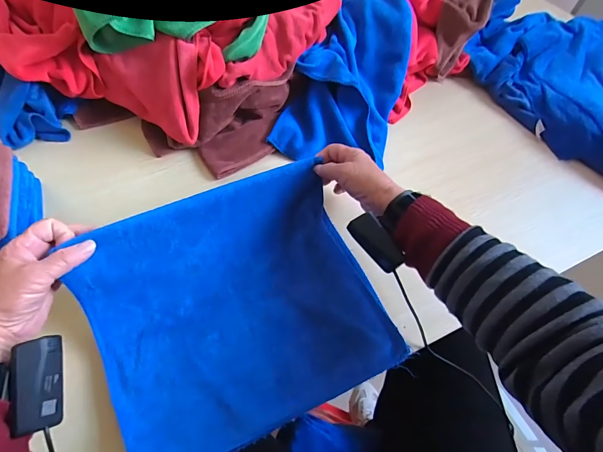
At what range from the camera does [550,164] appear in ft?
1.947

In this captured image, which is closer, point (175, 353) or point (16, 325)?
point (16, 325)

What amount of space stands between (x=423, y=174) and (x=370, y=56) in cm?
24.3

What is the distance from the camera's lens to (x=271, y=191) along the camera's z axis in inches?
17.20

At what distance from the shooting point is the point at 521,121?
64.0cm

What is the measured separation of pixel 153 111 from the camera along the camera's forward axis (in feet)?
1.772

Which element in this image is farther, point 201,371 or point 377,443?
point 377,443

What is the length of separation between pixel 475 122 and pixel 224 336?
573 mm

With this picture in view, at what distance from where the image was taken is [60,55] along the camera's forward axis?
0.540m

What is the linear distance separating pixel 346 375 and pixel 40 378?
0.284m

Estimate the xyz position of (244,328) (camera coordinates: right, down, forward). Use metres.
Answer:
(-0.069, 0.122, 0.398)

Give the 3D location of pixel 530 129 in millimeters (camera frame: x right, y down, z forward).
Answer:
(420, -177, 628)

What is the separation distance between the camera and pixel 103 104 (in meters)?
0.597

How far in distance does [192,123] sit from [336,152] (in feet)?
0.775

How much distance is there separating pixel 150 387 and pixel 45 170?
40.8 cm

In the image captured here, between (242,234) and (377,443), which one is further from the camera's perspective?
(377,443)

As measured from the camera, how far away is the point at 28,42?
518 millimetres

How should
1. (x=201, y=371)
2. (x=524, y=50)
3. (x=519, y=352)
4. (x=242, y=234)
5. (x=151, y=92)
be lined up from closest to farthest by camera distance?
1. (x=519, y=352)
2. (x=201, y=371)
3. (x=242, y=234)
4. (x=151, y=92)
5. (x=524, y=50)

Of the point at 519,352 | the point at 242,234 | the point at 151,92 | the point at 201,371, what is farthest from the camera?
the point at 151,92

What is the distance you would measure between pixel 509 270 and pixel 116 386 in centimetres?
40.6

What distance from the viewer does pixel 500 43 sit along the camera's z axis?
0.711 metres

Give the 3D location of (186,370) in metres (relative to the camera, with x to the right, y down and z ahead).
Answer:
(-0.130, 0.163, 0.371)

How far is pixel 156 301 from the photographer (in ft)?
1.313
